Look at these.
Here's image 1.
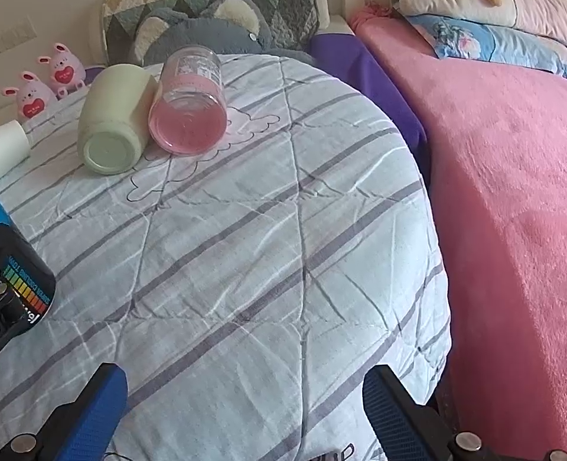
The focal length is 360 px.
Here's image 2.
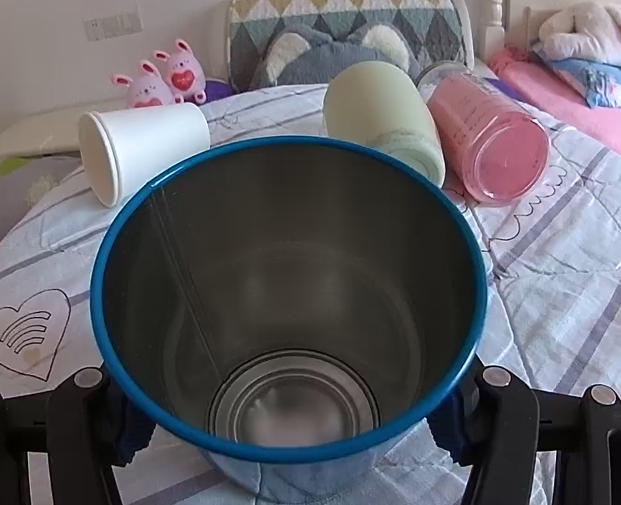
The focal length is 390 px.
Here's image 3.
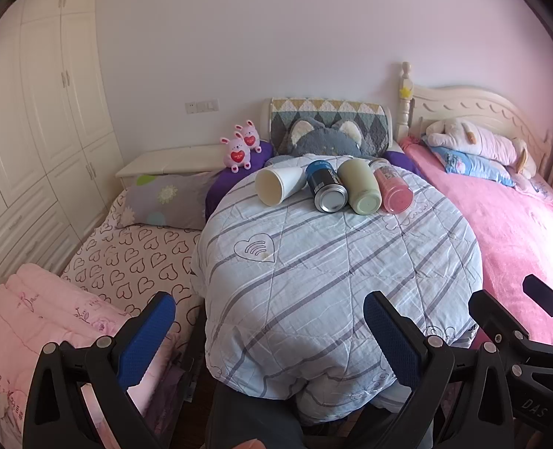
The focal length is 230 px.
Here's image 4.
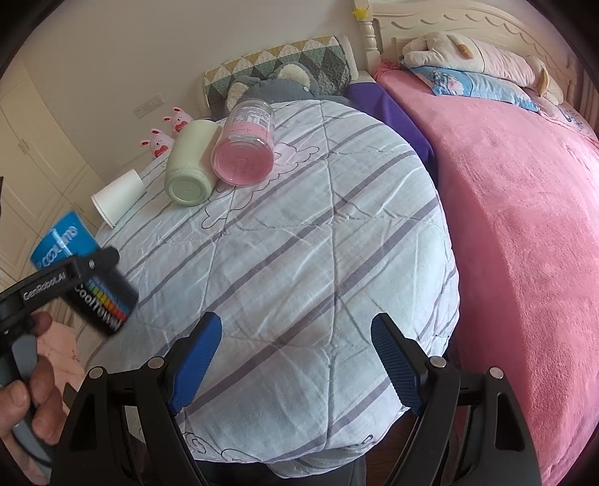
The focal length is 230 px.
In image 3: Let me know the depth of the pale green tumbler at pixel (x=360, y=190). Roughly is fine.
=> 40 cm
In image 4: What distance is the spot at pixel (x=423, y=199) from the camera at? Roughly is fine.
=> 18 cm
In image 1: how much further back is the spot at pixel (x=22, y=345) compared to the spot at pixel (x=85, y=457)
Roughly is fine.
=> 12 cm
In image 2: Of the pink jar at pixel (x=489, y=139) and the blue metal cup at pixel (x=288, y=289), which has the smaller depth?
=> the blue metal cup
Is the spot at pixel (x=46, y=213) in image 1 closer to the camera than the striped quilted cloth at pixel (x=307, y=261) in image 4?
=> no
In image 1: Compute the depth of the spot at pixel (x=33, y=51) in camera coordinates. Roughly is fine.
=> 111 cm
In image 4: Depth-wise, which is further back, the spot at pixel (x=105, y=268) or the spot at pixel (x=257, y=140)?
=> the spot at pixel (x=257, y=140)
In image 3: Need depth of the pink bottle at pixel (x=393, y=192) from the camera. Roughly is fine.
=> 39 cm
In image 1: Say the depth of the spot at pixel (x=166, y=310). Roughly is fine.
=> 20 cm
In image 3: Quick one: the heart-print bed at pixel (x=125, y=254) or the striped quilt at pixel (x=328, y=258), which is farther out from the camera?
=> the heart-print bed
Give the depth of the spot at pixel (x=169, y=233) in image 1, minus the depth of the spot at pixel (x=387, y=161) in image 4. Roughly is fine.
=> 4 cm
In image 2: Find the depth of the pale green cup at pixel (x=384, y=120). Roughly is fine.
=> 22 cm
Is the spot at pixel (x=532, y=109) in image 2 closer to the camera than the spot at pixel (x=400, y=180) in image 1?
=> no
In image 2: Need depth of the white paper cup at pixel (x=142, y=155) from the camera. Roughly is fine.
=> 25 cm
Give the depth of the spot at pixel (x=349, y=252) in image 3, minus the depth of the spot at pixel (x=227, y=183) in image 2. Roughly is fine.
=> 26 cm
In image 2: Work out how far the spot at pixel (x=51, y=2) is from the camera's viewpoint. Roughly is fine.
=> 106 cm
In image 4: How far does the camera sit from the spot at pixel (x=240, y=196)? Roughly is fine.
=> 24 cm
